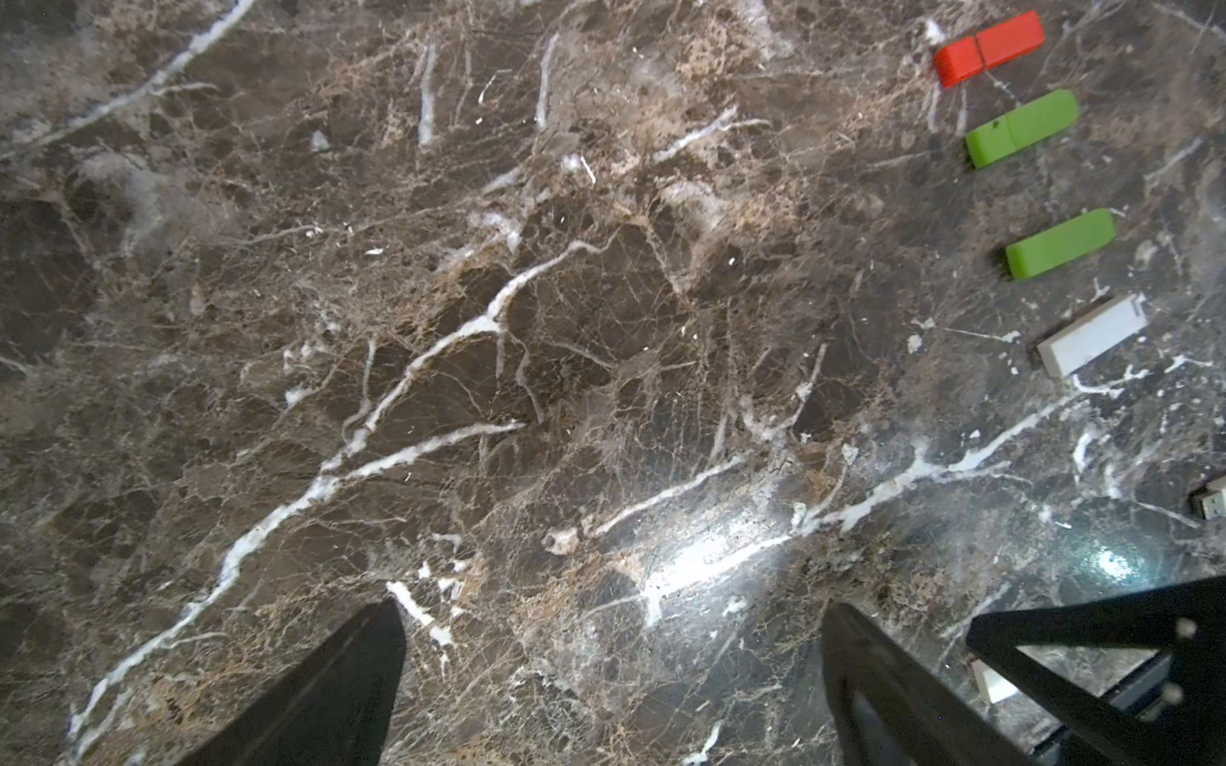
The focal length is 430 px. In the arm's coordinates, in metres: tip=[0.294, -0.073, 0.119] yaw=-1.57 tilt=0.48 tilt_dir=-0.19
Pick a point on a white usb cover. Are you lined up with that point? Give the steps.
White usb cover: at (1083, 341)
Going straight down, the gripper lands at: (585, 496)
Offset right in the image ≈ 0.261 m
Offset up in the image ≈ 0.070 m
Image right, in the arm's axes = (cos(yaw), sin(yaw)) = (cos(-1.57), sin(-1.57)) = (0.001, -1.000)
Image up, in the arm's axes = (-sin(yaw), cos(yaw)) = (1.000, 0.001)
Move = offset right × image right + offset up × image up = 0.261 × (0.001, -1.000) + 0.070 × (1.000, 0.001) = (0.070, -0.261) m
Target = tip + move = (0.294, -0.073) + (0.070, -0.261) = (0.364, -0.334) m
Distance to move = √(0.070² + (-0.261)²) = 0.270 m
Lined up (within 0.02 m)? 0.270 ≥ 0.02, so no
